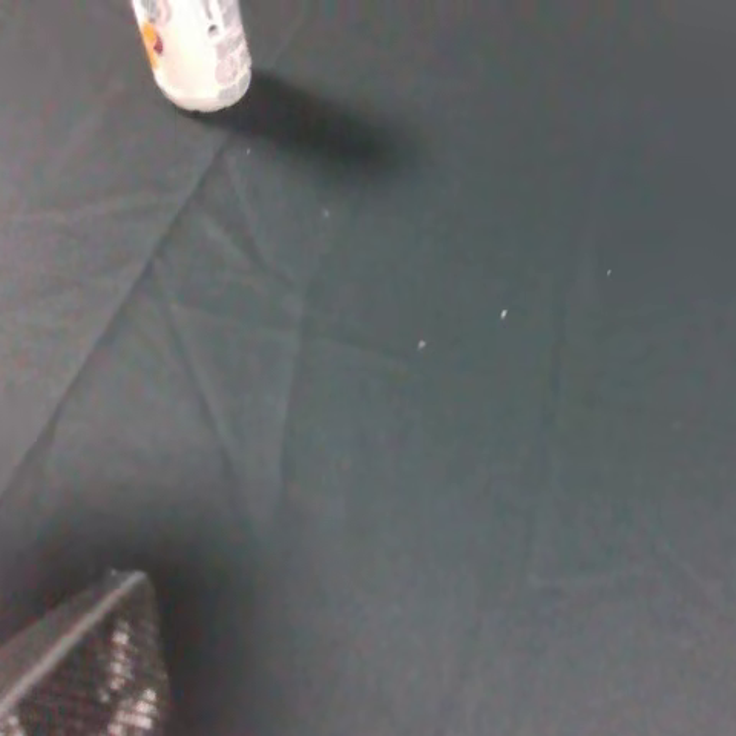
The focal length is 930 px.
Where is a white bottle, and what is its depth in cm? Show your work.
Position in the image: (193, 39)
Endpoints: (149, 61), (245, 40)
Span in the image = sqrt((245 - 149)^2 + (61 - 40)^2) = 98 px
Real span: about 5.1 cm
Distance = focal length * real span / span in the image = 930 * 5.1 / 98 = 48.4 cm
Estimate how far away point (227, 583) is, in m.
0.37
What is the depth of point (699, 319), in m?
0.46
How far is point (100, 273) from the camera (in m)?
0.45
